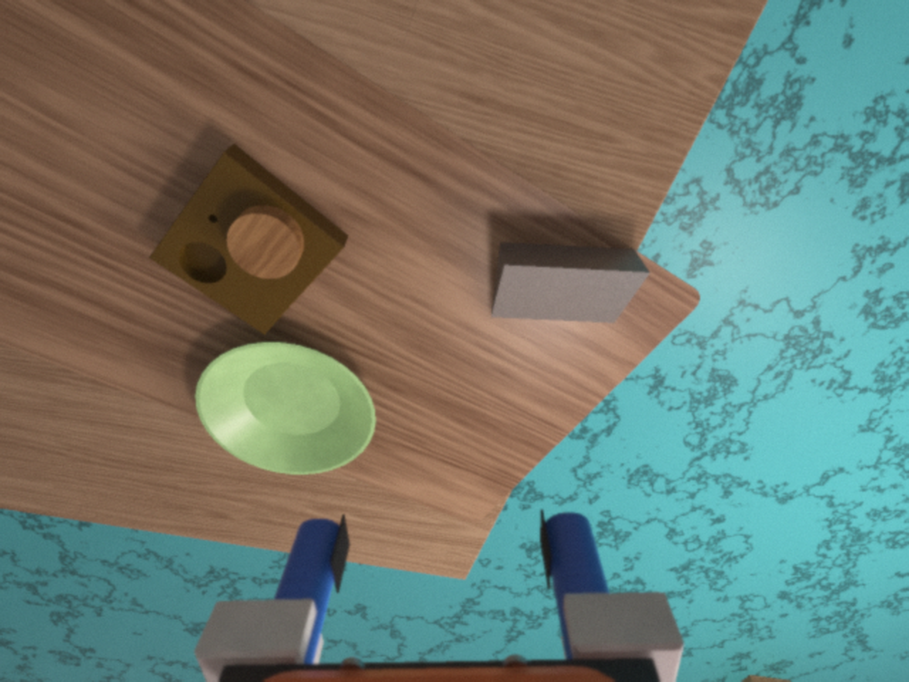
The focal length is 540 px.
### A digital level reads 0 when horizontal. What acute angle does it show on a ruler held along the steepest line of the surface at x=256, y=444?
around 32°

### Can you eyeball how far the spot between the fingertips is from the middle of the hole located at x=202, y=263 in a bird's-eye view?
around 16.2 cm

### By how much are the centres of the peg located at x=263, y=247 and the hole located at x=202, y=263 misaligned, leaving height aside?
around 5.0 cm

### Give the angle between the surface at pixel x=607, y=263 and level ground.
around 89°

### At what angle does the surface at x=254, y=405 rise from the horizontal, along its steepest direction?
around 1°

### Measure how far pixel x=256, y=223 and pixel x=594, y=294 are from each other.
around 22.5 cm

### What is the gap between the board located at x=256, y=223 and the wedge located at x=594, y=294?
around 10.4 cm

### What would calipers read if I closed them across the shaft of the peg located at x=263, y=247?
around 4.4 cm

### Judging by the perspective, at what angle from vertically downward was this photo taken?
around 35°

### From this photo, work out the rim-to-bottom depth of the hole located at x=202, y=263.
around 1.1 cm

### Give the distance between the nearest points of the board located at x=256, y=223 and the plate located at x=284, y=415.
around 0.6 cm

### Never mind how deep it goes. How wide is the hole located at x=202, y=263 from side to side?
around 3.1 cm

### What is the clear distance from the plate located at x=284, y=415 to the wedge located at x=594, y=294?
around 11.1 cm

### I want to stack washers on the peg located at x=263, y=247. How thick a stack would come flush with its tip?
around 1.4 cm

